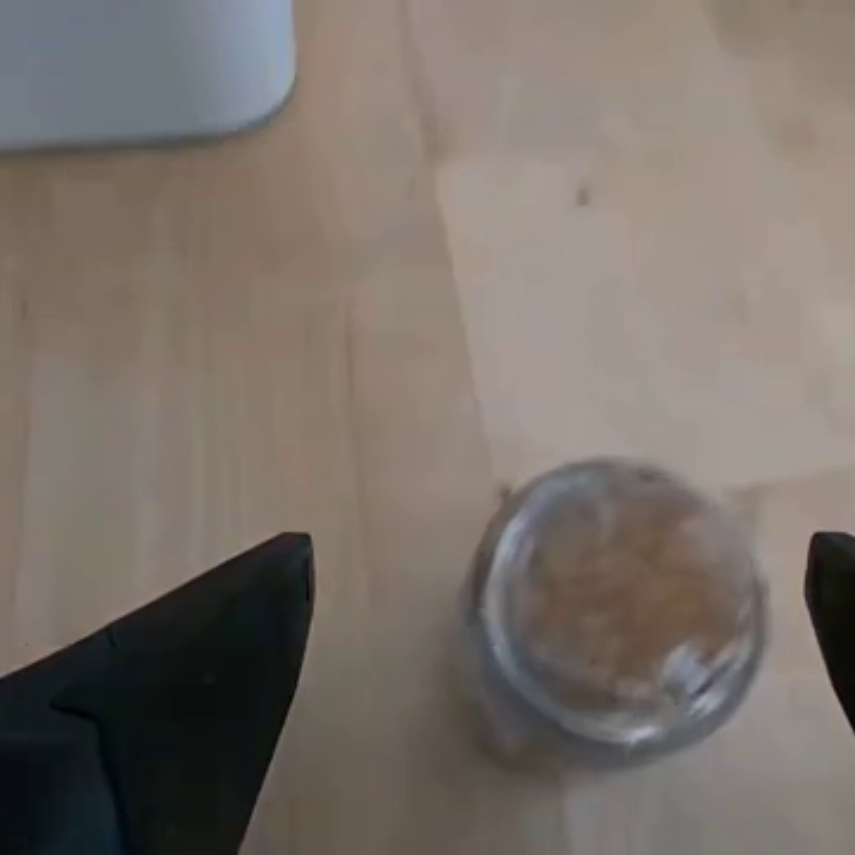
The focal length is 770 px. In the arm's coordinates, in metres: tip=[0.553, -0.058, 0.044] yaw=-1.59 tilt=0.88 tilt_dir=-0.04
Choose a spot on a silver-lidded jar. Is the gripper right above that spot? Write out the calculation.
Silver-lidded jar: at (613, 592)
Going straight down, the gripper lands at: (566, 562)
Error right in the picture: about 0.004 m
Error up in the picture: about -0.009 m
Picture right, in the arm's axes = (cos(yaw), sin(yaw)) = (cos(-1.59), sin(-1.59)) = (-0.019, -1.000)
Picture up, in the arm's axes = (-sin(yaw), cos(yaw)) = (1.000, -0.019)
Move = error right * picture right + error up * picture up = 0.004 * (-0.019, -1.000) + (-0.009) * (1.000, -0.019) = (-0.009, -0.004) m
Target = tip + move = (0.553, -0.058) + (-0.009, -0.004) = (0.544, -0.062) m
Distance to move = sqrt((-0.009)^2 + (-0.004)^2) = 0.010 m
Lined up (within 0.02 m)? 0.010 < 0.02, so yes
